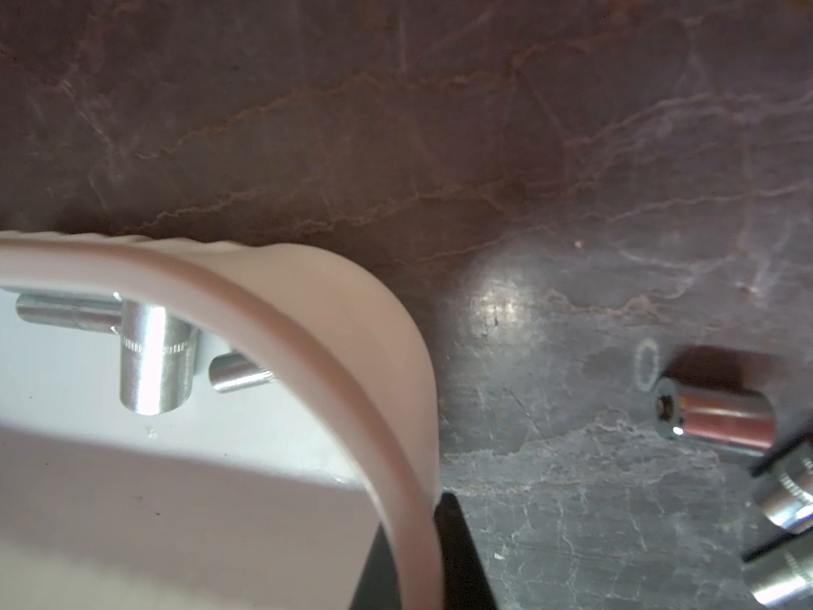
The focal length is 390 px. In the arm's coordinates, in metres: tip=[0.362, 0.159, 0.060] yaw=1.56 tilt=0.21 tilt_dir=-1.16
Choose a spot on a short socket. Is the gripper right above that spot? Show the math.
Short socket: pixel (811, 481)
Where the gripper would land: (450, 375)
Offset right in the picture ~ 0.111 m
Offset up in the picture ~ -0.013 m
Picture right, in the arm's axes = (cos(yaw), sin(yaw)) = (cos(1.56), sin(1.56)) = (0.011, 1.000)
Picture up, in the arm's axes = (-sin(yaw), cos(yaw)) = (-1.000, 0.011)
Move = offset right * picture right + offset up * picture up = 0.111 * (0.011, 1.000) + (-0.013) * (-1.000, 0.011) = (0.014, 0.111) m
New position = tip + move = (0.362, 0.159) + (0.014, 0.111) = (0.376, 0.270) m
Distance to move = sqrt(0.014**2 + 0.111**2) = 0.112 m
Lined up (within 0.02 m)? 0.112 >= 0.02, so no
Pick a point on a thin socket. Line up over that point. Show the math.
Thin socket: pixel (723, 418)
Where the gripper would land: (450, 375)
Offset right in the picture ~ 0.078 m
Offset up in the picture ~ 0.010 m (as if seen from straight overhead; perspective puts the point's pixel below the landing spot)
Picture right, in the arm's axes = (cos(yaw), sin(yaw)) = (cos(1.56), sin(1.56)) = (0.011, 1.000)
Picture up, in the arm's axes = (-sin(yaw), cos(yaw)) = (-1.000, 0.011)
Move = offset right * picture right + offset up * picture up = 0.078 * (0.011, 1.000) + 0.010 * (-1.000, 0.011) = (-0.009, 0.078) m
New position = tip + move = (0.362, 0.159) + (-0.009, 0.078) = (0.353, 0.237) m
Distance to move = sqrt((-0.009)**2 + 0.078**2) = 0.079 m
Already lined up (within 0.02 m)? 0.079 >= 0.02, so no
